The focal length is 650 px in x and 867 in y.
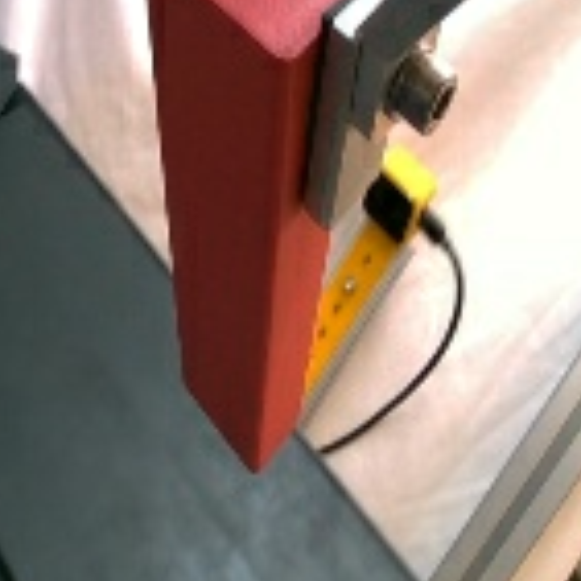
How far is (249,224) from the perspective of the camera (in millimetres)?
142

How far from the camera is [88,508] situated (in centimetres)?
43.3

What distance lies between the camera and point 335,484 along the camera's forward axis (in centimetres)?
48.2

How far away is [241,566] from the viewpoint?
43.8 centimetres

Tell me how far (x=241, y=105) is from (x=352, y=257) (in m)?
0.429

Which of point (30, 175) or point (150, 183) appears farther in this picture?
point (150, 183)

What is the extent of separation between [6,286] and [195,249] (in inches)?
15.35

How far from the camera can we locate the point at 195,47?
123 mm

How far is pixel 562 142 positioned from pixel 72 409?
41.2 centimetres

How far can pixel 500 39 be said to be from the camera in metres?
0.554

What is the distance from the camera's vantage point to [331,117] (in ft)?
0.384

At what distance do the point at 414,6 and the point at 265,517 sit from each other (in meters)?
0.385

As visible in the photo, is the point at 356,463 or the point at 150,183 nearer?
the point at 356,463

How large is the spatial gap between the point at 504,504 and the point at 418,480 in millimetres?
79

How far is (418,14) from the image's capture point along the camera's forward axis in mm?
105

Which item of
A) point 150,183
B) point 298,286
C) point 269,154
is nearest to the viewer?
point 269,154

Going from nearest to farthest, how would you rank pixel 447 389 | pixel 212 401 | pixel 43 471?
pixel 212 401 → pixel 43 471 → pixel 447 389

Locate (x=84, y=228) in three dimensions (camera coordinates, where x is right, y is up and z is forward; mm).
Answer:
(-178, 40, 541)

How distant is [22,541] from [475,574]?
32.3 cm

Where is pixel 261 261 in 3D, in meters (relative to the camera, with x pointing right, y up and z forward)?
(-0.007, 0.005, 0.146)

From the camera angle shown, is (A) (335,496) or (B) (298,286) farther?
(A) (335,496)

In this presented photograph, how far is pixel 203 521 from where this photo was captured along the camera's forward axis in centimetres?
44.6

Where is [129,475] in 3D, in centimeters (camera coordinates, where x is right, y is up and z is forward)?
(-11.3, -9.8, 45.0)
